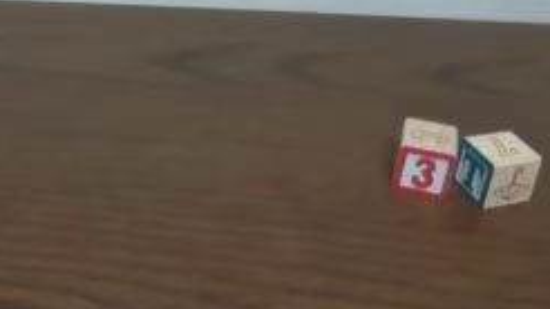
Does the red-faced cube at [430, 139] fit in 2 cm of space side to side? Return a boolean.
Answer:
false
What's the depth to the red-faced cube at [430, 139]?
Answer:
about 39.8 cm
